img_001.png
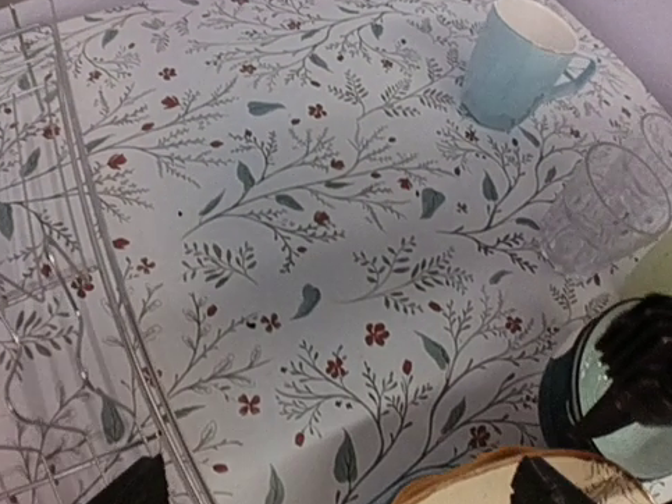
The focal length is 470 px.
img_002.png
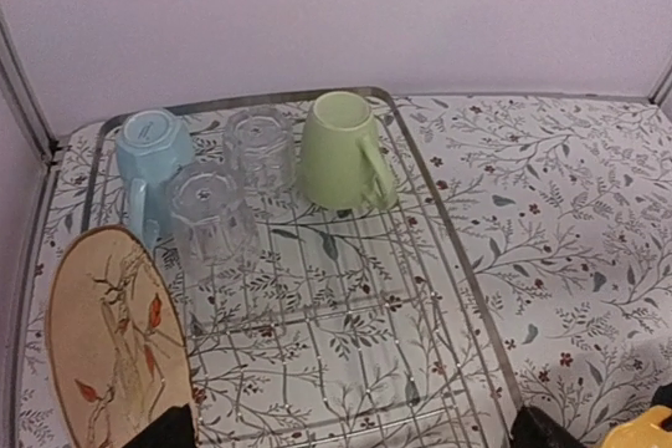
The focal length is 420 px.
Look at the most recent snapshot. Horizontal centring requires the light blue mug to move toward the right.
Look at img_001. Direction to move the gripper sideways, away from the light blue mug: left.
